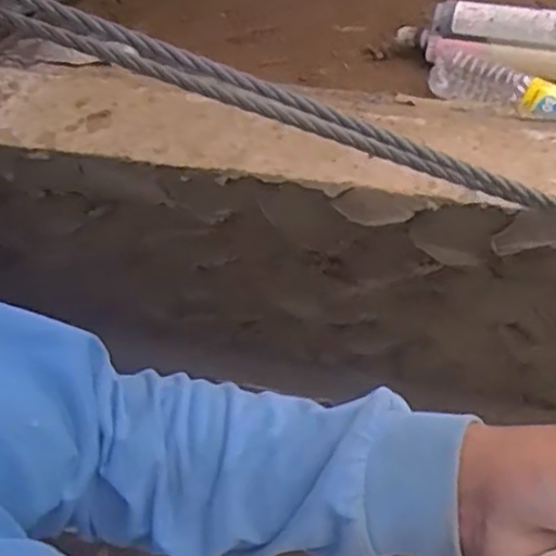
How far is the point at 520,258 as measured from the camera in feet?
2.38

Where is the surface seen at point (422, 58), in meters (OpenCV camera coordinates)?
(0.179, -0.271, 0.910)

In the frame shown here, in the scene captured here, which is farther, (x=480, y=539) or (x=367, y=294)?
(x=367, y=294)

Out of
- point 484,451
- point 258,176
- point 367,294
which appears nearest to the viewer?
point 484,451

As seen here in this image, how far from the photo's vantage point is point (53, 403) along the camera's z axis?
361 millimetres

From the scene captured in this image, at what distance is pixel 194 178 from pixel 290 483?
0.47 meters

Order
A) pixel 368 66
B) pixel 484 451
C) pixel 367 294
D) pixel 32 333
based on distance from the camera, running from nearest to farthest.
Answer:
pixel 484 451
pixel 32 333
pixel 367 294
pixel 368 66

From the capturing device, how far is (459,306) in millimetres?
845

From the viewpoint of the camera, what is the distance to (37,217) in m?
0.92

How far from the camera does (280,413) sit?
37.4cm

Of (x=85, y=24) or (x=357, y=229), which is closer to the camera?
(x=85, y=24)

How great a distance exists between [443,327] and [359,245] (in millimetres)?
170

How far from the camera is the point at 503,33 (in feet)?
2.89

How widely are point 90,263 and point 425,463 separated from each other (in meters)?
0.71

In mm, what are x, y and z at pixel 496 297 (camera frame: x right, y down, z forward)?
(243, 21, 814)

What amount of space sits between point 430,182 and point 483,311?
0.645 ft

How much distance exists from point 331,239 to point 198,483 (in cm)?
44.5

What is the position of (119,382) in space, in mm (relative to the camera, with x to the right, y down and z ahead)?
(-84, 56, 406)

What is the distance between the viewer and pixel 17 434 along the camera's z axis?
0.34 metres

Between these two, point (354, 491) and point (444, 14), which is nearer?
point (354, 491)

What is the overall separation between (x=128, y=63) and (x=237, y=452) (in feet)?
0.73

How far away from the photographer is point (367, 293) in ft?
2.79

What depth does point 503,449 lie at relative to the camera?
309mm
